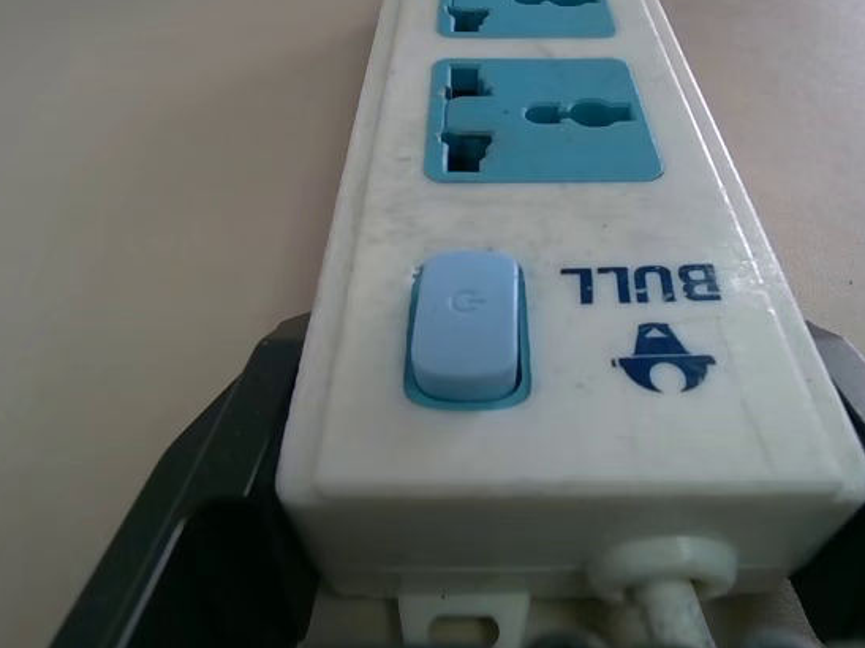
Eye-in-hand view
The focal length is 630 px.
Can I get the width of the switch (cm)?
1.1 centimeters
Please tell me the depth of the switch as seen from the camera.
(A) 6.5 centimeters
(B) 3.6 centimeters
(A) 6.5 centimeters
